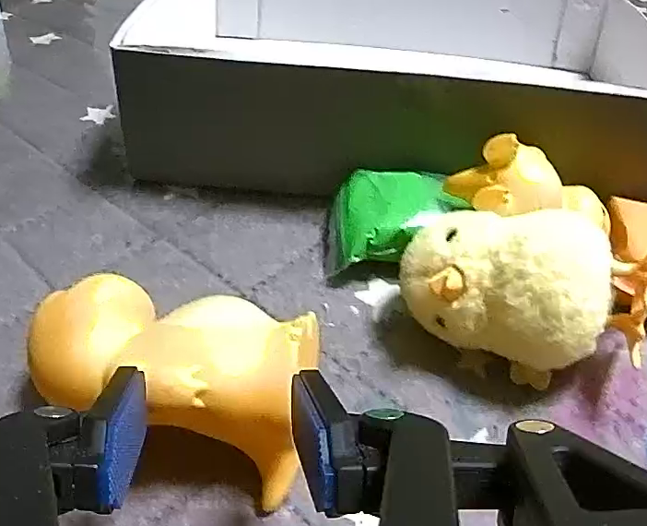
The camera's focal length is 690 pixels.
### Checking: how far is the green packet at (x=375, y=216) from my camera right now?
27.5 centimetres.

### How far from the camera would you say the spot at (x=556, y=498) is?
7.9 centimetres.

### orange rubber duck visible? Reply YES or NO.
YES.

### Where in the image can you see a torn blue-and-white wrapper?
I can't find the torn blue-and-white wrapper in this picture.

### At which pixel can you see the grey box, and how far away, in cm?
(x=398, y=114), 28.8 centimetres

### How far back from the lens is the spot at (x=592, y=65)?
44.5 centimetres.

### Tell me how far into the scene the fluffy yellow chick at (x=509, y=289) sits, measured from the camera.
21.9 centimetres.

